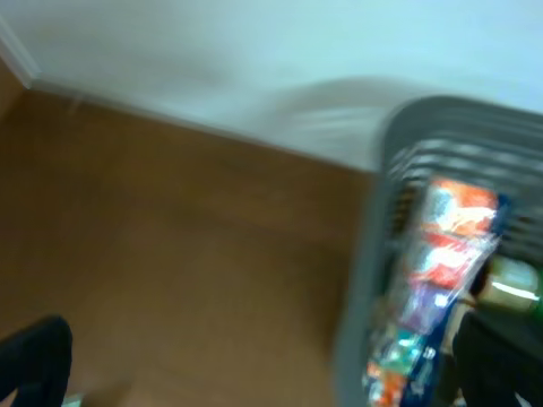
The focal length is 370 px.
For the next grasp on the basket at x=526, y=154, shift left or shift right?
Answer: Right.
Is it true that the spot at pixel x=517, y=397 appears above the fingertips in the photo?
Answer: No.
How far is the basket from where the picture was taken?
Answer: 0.339 m.
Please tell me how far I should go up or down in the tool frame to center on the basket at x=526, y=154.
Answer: 0.035 m down.
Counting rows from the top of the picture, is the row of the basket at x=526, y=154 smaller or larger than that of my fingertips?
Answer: Smaller.
